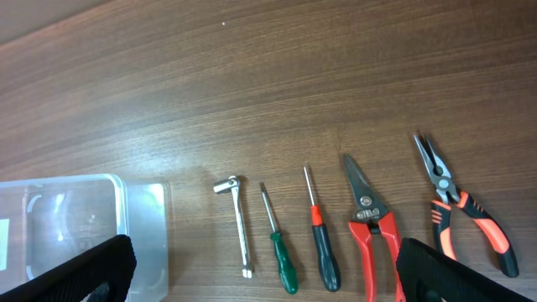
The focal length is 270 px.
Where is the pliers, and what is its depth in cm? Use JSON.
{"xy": [372, 219], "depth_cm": 30.7}
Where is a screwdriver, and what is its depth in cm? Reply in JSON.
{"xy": [329, 268], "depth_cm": 30.8}
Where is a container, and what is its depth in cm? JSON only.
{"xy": [64, 213], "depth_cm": 44.5}
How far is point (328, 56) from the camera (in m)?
0.347
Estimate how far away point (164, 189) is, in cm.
39.6
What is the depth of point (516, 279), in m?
0.274
